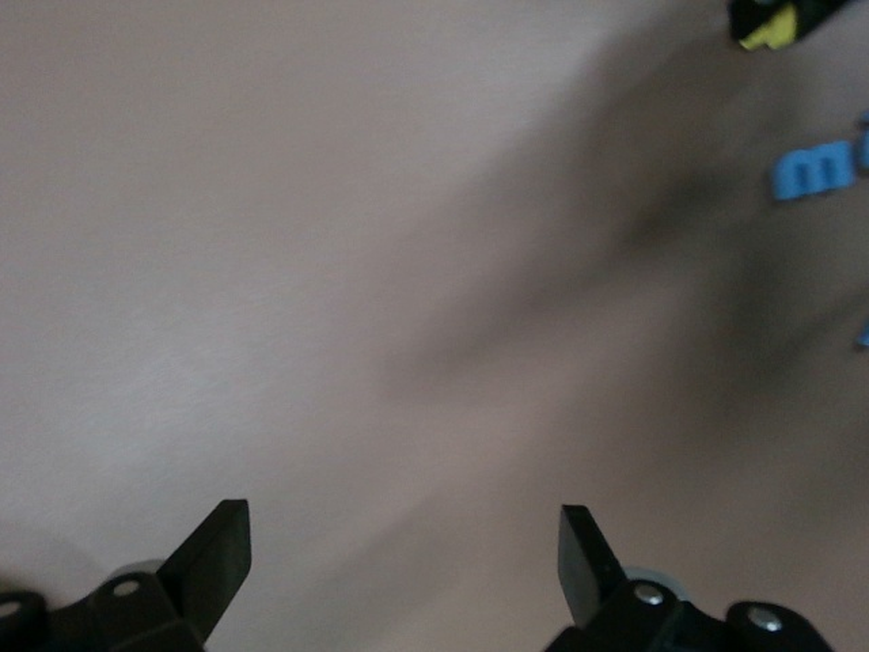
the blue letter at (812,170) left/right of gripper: right
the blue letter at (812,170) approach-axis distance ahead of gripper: 12.7 centimetres
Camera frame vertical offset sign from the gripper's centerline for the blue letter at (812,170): up
